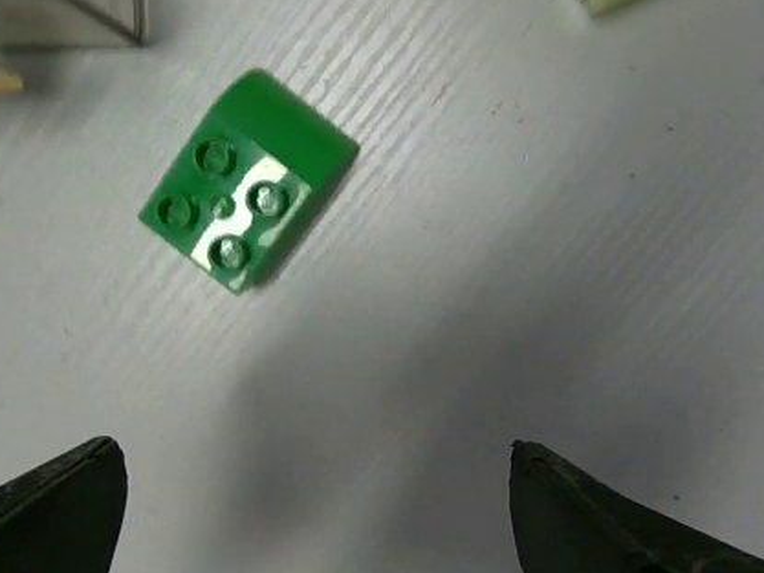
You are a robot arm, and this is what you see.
1. Is the breadth of the green lego seen at x=262, y=163 smaller than 2.4 inches?
yes
